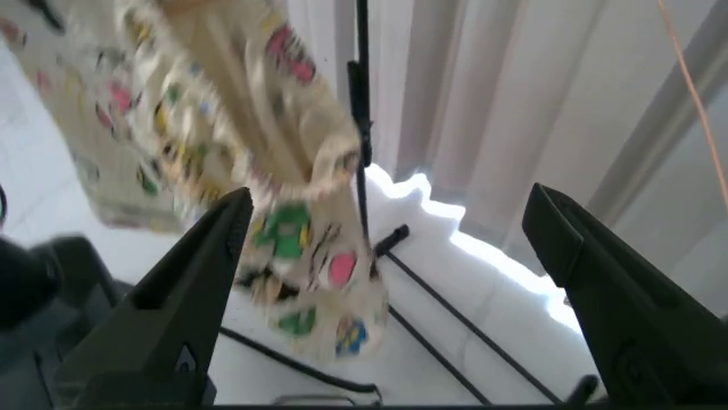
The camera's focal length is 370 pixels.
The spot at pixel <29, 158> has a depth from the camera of one hundred sixty-four centimetres.
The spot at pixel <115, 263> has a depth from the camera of one hundred twenty-seven centimetres.
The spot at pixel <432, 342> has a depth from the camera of one hundred ten centimetres.
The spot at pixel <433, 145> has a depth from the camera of one hundred thirty-eight centimetres.
